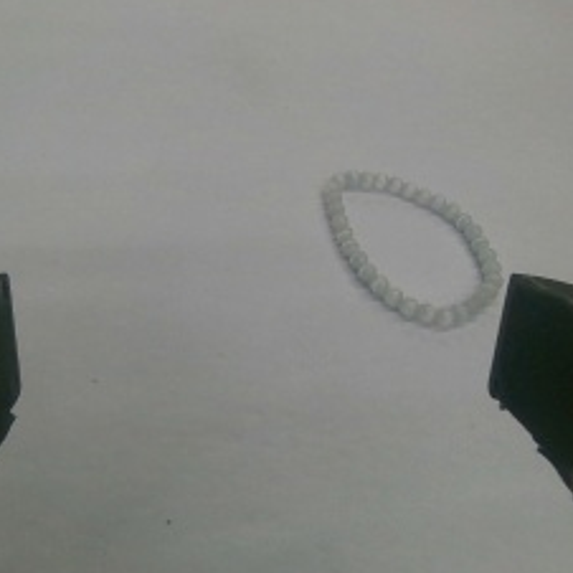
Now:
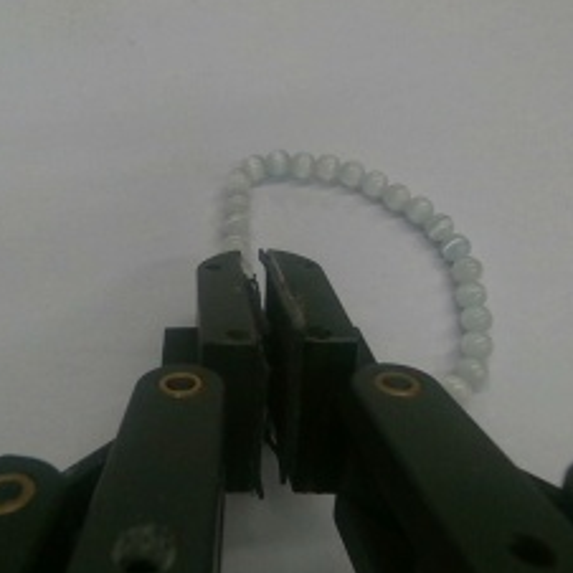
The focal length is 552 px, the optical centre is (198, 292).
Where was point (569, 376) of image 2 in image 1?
hidden
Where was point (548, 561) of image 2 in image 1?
on the gripper
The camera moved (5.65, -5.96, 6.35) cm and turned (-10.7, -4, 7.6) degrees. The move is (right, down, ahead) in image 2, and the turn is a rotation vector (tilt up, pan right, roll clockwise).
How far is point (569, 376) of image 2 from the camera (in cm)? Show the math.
Match in image 1: hidden, so can't triangulate
Estimated depth: about 11.1 cm
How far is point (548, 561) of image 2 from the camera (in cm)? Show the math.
Match in image 1: it moves with the camera, so can't triangulate
Estimated depth: about 4.8 cm
